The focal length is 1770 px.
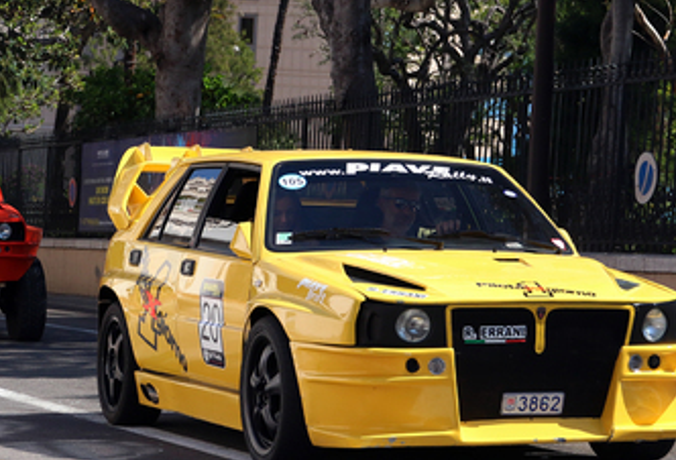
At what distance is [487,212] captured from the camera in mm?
8994

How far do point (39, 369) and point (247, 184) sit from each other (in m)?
5.53

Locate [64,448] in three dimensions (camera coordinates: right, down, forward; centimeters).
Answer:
(-138, 110, 893)

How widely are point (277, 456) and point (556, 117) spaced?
37.4 ft

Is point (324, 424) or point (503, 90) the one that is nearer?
point (324, 424)

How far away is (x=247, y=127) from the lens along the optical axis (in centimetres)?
2629

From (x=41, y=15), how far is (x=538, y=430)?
38.7m

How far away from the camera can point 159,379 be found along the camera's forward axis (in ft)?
30.7

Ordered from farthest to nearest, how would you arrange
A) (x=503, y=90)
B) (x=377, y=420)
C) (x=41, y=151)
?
1. (x=41, y=151)
2. (x=503, y=90)
3. (x=377, y=420)

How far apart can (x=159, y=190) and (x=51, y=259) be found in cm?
2296

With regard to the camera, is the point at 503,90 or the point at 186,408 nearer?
the point at 186,408

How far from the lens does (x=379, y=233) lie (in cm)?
852

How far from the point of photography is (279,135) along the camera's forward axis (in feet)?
83.3

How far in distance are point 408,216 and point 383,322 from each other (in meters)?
1.31

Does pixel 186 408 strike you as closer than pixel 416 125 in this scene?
Yes

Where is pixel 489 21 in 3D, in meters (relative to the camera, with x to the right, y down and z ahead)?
(4.20, -5.78, 48.80)

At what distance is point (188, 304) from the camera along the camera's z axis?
8994 mm

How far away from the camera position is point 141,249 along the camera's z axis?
32.3ft

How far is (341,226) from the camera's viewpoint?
8.56m

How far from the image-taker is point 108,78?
1504 inches

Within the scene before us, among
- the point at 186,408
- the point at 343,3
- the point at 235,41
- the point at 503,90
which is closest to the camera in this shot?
the point at 186,408

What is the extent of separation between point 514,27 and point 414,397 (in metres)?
36.4

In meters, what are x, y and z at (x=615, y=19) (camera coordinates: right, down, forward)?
(3.57, -2.70, 22.59)
